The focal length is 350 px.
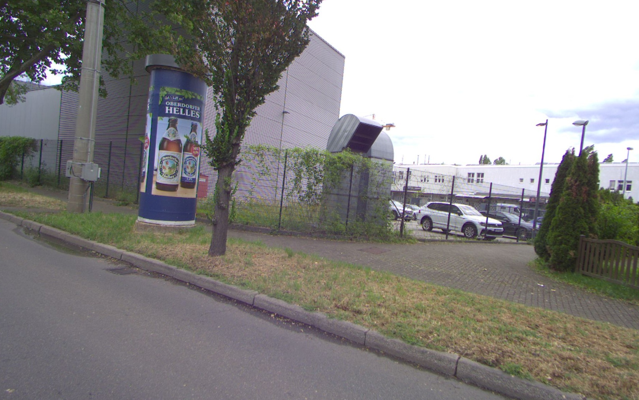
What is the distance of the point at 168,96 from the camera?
28.2 feet

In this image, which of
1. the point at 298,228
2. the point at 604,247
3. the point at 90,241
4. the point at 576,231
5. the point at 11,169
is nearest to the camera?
the point at 90,241

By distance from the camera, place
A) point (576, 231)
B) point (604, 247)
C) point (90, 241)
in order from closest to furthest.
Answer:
point (90, 241) < point (604, 247) < point (576, 231)

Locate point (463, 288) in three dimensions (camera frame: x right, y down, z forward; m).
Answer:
(2.78, 1.65, 6.71)

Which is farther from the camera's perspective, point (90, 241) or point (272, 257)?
point (90, 241)

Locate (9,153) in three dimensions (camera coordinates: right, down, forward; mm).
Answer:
(-19166, -2779, 22368)

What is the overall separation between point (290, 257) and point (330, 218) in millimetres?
4476

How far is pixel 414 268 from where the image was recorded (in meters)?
8.37

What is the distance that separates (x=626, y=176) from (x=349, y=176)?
58859mm

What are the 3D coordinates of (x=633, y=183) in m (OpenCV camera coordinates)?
(45.77, -2.26, 50.26)

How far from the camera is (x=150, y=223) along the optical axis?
869cm

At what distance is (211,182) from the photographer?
19332 mm

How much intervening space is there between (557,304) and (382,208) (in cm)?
683

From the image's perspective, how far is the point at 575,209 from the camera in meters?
9.36

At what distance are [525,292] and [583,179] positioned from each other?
445 cm

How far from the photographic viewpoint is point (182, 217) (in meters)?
8.89

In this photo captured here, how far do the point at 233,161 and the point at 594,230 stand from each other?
942 centimetres

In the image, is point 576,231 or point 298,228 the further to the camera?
point 298,228

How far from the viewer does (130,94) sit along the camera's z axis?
2101 cm

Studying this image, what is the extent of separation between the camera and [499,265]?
1018 cm

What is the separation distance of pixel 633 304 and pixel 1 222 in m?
15.2

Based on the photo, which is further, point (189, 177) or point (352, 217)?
point (352, 217)

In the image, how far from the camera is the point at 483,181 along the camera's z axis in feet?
235
